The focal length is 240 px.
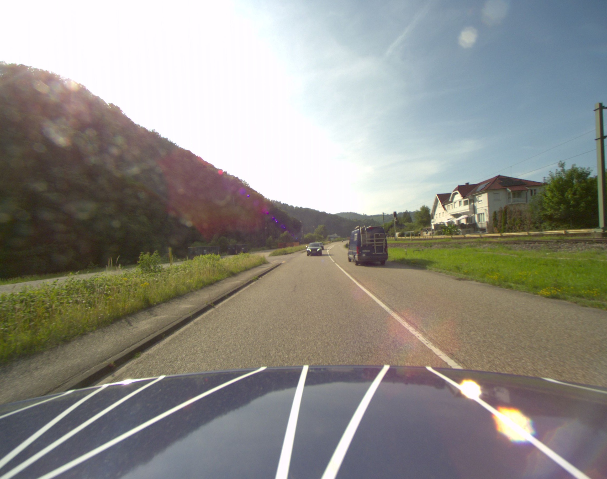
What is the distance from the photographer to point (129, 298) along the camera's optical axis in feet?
18.5

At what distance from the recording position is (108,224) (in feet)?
263

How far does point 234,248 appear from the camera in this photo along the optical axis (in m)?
61.1

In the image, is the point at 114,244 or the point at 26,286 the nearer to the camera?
the point at 26,286

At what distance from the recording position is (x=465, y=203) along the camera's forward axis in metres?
52.9

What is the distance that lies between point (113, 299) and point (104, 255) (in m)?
89.4

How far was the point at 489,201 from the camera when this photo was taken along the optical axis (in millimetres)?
46369

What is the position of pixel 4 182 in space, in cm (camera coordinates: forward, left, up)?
(5972, 7316, 1391)

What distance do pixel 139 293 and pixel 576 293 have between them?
423 inches

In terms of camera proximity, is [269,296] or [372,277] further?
[372,277]

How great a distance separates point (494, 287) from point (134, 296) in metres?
10.5

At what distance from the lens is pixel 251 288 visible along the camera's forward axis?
931 centimetres

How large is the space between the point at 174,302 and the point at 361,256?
9.68 metres

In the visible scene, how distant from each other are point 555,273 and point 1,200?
10597 centimetres

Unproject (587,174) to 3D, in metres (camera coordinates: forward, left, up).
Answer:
(26.11, -31.19, 7.12)

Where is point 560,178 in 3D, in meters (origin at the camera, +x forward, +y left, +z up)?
(26.94, -29.17, 6.90)

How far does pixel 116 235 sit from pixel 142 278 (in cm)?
9247

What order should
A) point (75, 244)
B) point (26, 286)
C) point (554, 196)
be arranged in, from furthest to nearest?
point (75, 244)
point (554, 196)
point (26, 286)

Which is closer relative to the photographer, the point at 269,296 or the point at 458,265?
the point at 269,296

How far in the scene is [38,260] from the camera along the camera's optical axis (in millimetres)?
55312

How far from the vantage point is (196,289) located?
8.37 m

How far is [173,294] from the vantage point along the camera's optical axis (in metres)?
7.13

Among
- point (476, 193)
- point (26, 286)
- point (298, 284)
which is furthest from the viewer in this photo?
point (476, 193)
